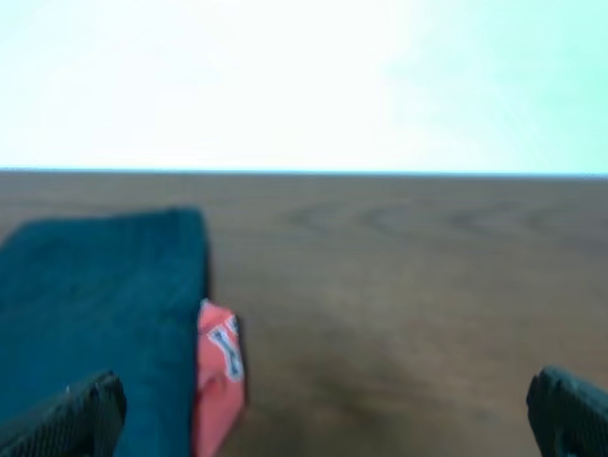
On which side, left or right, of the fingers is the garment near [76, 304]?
Left
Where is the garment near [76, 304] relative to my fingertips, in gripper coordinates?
21.8 centimeters left / 14.1 centimeters down / 23.6 centimeters forward
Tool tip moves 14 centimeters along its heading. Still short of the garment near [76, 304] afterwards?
Yes
